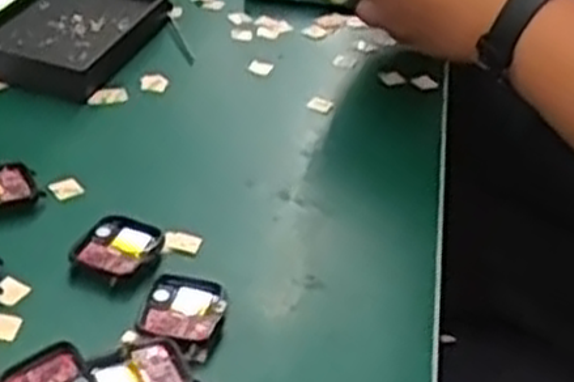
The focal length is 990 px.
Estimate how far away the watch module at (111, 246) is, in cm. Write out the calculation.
Endpoints: (72, 248), (162, 248)
Physical span ≈ 4.6 cm
Span in pixels = 162 - 72 = 90 px
Depth = focal length * physical span / span in pixels = 990 * 4.6 / 90 = 50.6 cm
